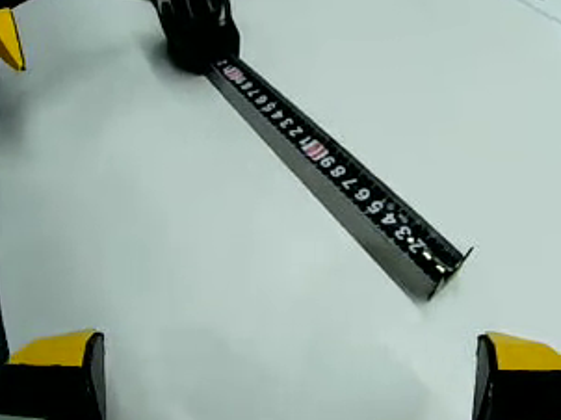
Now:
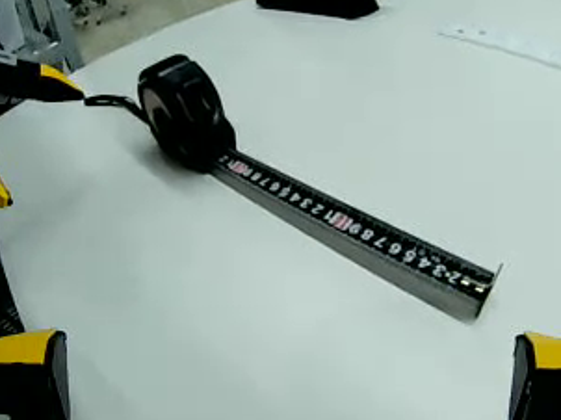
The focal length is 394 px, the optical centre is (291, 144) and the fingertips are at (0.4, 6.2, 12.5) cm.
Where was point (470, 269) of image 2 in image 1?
[438, 242]
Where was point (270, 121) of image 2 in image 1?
[284, 35]
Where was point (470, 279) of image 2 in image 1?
[433, 254]
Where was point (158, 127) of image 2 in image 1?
[164, 20]
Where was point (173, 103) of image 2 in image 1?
out of view
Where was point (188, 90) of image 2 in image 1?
out of view
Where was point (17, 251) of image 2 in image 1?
[10, 119]
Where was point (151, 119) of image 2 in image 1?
[160, 12]
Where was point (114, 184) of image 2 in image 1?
[113, 70]
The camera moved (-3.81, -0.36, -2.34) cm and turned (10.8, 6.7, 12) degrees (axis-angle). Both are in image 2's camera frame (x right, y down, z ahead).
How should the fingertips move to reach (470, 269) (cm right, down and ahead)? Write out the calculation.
In image 1: (438, 242)
Lens distortion: too large to triangulate
Estimated depth ≈ 19.3 cm
Right of the camera ≈ 9.9 cm
Down from the camera ≈ 6.9 cm
Offset = (right, down, depth) - fingertips = (9.9, 6.9, 19.3) - (0.4, 6.2, 12.5) = (9.5, 0.7, 6.8) cm
Between the fingers? no
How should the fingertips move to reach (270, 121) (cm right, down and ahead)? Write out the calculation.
In image 1: (284, 35)
Lens distortion: small
Corrected for the turn = (284, 35) rotated by (-10.8, -6.7, -12) degrees = (224, 119)
Shift in x = 224 - 270 = -46 px
Pixels from centre = 224 - 291 = -67 px
Depth = (focal length × move right - pixels from centre × move ahead) / shift = (394 × (-3.81) - (-67) × (-2.34)) / (-46) = (-1501.14 - 156.78) / (-46) = -1657.92 / (-46) = 36.0 cm
Right of the camera = (x - centre x) × depth / focal length = (270 - 291) × 36.0 / 394 = -1.9 cm
Down from the camera = (y - centre y) × depth / focal length = (121 - 144) × 36.0 / 394 = -2.1 cm
Offset = (right, down, depth) - fingertips = (-1.9, -2.1, 36.0) - (0.4, 6.2, 12.5) = (-2.3, -8.3, 23.5) cm
Between the fingers? no
